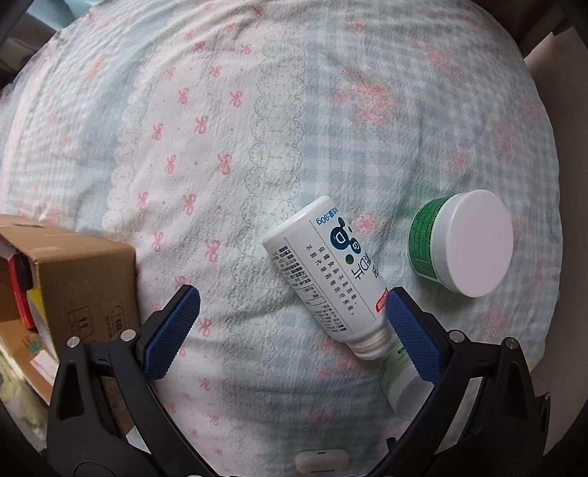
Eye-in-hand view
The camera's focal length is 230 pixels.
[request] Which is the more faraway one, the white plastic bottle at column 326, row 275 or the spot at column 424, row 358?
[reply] The white plastic bottle at column 326, row 275.
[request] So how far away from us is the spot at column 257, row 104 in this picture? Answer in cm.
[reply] Roughly 16.0 centimetres.
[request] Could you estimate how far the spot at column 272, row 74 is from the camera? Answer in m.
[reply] Roughly 0.160 metres.
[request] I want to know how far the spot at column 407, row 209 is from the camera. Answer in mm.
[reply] Roughly 169 millimetres.
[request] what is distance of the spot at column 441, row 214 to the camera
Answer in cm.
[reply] Roughly 12.5 centimetres.
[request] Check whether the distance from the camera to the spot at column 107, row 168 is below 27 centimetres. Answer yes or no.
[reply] Yes.
